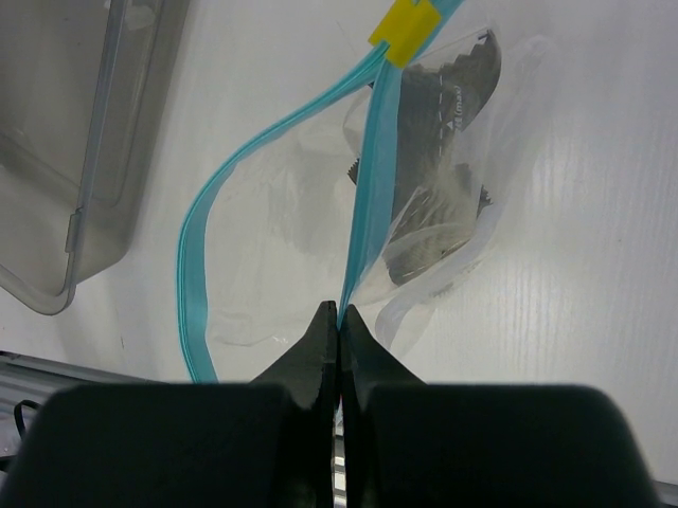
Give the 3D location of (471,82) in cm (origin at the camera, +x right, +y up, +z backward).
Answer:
(8.2, 11.2, -26.2)

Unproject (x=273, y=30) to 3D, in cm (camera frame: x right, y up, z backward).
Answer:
(-5.0, 16.6, -29.9)

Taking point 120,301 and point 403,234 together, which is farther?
point 120,301

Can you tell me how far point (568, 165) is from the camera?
0.255 meters

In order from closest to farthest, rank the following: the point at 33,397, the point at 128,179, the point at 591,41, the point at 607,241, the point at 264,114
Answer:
the point at 591,41
the point at 607,241
the point at 264,114
the point at 128,179
the point at 33,397

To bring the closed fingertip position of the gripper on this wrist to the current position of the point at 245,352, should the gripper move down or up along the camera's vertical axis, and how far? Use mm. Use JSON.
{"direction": "down", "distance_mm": 72}

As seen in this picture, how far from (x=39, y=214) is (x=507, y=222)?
463 millimetres

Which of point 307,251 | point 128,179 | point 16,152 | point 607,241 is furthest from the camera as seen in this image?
point 16,152

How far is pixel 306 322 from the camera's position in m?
0.367

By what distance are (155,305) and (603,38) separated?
0.426 metres

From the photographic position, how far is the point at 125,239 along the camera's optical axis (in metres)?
0.405

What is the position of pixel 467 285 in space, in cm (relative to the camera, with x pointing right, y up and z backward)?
(9.0, -1.9, -29.9)

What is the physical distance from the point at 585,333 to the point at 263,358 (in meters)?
0.272

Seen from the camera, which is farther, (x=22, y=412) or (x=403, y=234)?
(x=22, y=412)

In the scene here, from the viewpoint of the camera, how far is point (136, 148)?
14.70 inches

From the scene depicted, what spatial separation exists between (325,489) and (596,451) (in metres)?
0.053

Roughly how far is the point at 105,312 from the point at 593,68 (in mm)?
493

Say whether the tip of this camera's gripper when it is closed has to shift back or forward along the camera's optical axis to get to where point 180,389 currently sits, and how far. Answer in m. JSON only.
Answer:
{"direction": "back", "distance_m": 0.115}

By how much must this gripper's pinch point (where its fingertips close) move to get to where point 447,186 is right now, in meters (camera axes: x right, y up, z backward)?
(0.073, 0.069, -0.136)

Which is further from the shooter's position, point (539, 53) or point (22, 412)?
point (22, 412)

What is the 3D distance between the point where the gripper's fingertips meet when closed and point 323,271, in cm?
19.5

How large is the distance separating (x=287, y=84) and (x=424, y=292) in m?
0.186

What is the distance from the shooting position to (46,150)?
0.417m

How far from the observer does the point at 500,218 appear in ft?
0.913

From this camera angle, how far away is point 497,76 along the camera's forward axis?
0.253 m

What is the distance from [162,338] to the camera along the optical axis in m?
0.433

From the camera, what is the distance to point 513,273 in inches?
11.24
